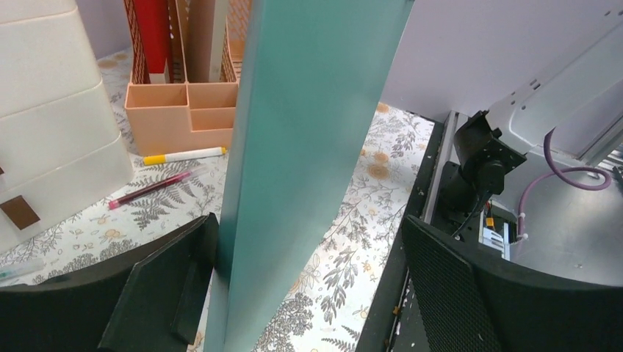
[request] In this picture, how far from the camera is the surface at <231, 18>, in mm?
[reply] 680mm.
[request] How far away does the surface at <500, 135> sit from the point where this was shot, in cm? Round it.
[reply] 40cm.
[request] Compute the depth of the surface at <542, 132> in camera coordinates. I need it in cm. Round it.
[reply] 38cm.
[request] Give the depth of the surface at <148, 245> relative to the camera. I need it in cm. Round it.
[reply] 10cm.
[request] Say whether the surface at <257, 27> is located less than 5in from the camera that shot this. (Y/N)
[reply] Y.
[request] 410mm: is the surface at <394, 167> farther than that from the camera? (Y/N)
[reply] Y.
